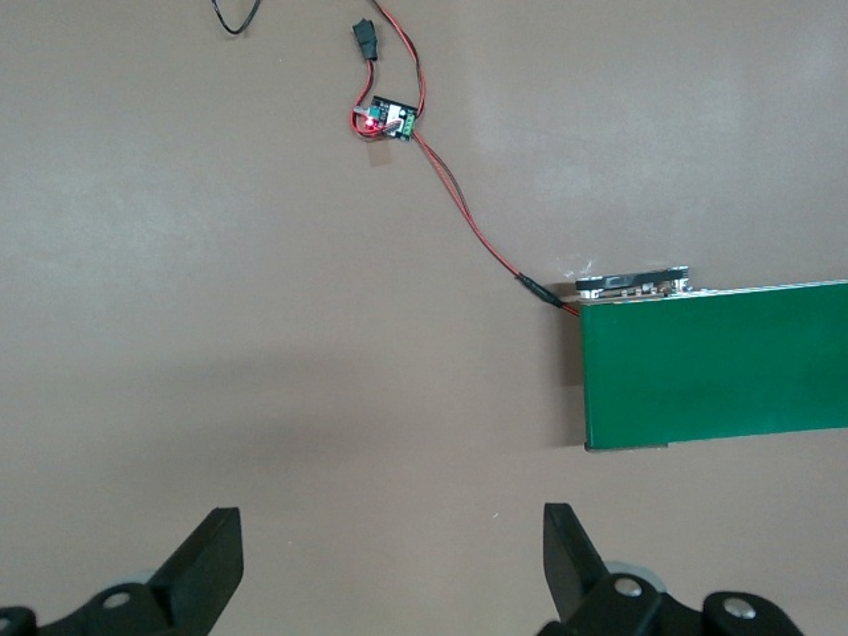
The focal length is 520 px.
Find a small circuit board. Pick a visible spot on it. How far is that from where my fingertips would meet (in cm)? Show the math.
Where the fingertips would meet: pixel (395, 517), depth ≈ 16.4 cm
Small circuit board: pixel (387, 111), depth ≈ 53.7 cm
Ahead = object depth - fingertip depth = 53.7 - 16.4 = 37.3 cm
Right of the fingertips ≈ -3.2 cm
Down from the fingertips ≈ -28.4 cm
Distance = √(ahead² + right² + down²) = √(37.3² + (-3.2)² + (-28.4)²) = 47.0 cm
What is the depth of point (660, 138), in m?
0.544
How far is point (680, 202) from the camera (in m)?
0.553
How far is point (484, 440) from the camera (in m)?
0.596
